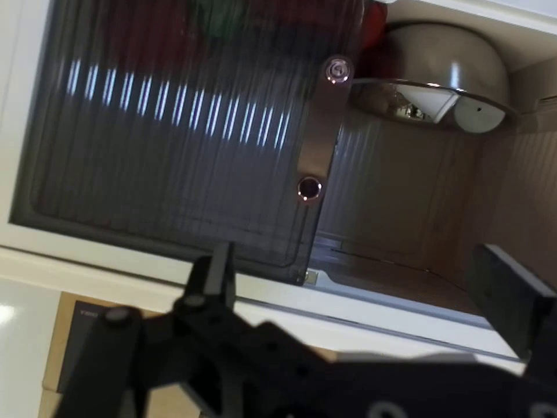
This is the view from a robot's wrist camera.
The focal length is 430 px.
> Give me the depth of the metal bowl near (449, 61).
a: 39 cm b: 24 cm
a
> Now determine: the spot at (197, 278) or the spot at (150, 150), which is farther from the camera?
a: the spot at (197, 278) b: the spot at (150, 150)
b
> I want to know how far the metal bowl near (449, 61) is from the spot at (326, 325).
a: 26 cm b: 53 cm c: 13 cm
a
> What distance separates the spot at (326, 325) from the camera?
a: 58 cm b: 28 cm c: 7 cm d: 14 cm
b
